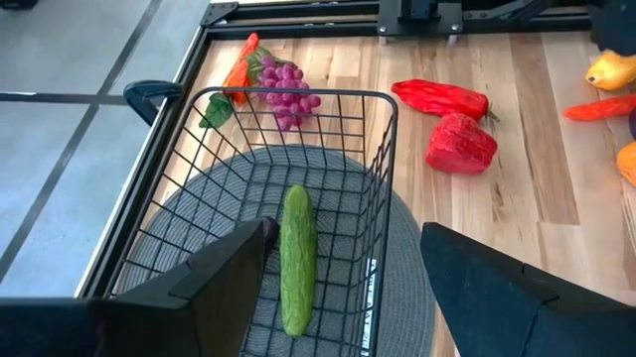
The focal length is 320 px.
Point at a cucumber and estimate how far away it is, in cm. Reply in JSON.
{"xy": [299, 236], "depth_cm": 34.3}
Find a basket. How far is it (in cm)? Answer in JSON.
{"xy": [235, 164], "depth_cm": 44.7}
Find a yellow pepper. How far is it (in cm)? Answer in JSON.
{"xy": [610, 74], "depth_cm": 38.2}
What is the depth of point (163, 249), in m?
0.405
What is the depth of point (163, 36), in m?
2.004
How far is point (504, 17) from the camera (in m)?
0.461
